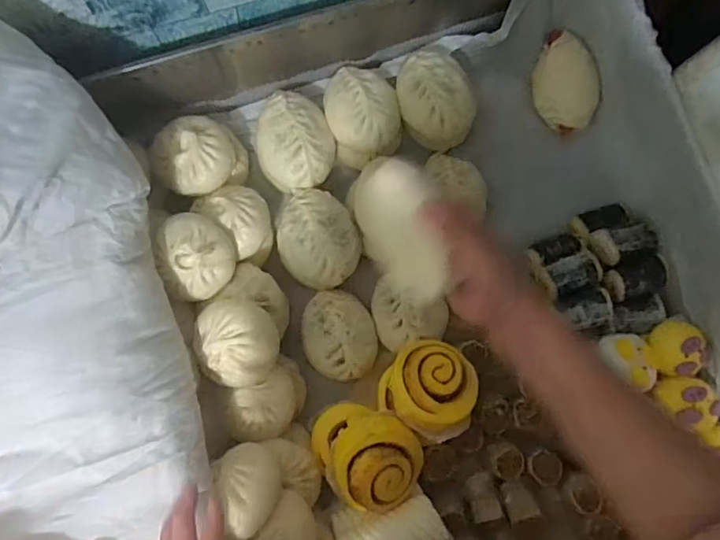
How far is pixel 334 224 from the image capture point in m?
0.601

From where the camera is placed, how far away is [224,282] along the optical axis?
579mm

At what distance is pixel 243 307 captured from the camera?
0.549m

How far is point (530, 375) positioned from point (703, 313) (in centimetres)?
32.1

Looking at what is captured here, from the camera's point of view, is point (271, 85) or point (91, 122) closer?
point (91, 122)

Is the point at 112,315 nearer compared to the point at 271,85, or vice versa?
the point at 112,315

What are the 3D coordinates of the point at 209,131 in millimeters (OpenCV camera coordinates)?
(-173, -160, 601)

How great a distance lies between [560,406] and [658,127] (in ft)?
1.200

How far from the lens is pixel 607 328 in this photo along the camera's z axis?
0.638m

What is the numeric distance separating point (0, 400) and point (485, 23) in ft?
2.156

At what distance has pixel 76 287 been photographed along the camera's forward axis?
1.513 ft

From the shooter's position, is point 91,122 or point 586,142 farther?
point 586,142

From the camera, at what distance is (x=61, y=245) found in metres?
0.467

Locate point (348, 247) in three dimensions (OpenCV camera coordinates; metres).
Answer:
(-0.013, -0.026, 0.607)

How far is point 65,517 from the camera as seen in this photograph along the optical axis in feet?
1.432

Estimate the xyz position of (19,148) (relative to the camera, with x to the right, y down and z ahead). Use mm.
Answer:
(-264, -94, 403)

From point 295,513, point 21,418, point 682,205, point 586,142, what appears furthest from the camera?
point 586,142

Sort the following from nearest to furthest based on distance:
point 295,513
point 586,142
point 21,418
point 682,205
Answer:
point 21,418 < point 295,513 < point 682,205 < point 586,142

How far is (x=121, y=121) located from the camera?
81.1 cm

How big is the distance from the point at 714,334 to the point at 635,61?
0.328 m

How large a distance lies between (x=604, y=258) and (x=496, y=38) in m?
0.308

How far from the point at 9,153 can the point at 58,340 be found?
0.158 meters

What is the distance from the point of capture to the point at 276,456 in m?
0.558
